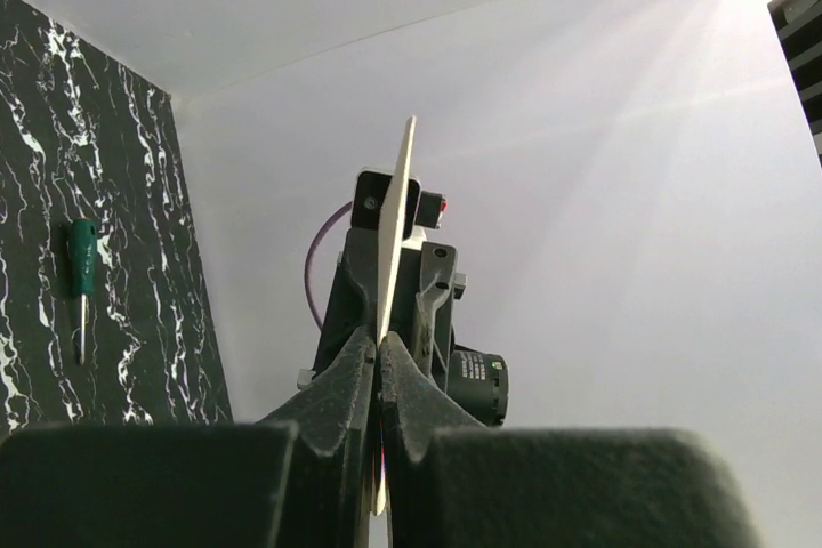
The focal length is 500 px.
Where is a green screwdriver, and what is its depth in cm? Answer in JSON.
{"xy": [81, 228], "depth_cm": 54.1}
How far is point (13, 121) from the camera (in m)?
0.508
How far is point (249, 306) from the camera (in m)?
0.867
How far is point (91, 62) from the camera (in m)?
0.658
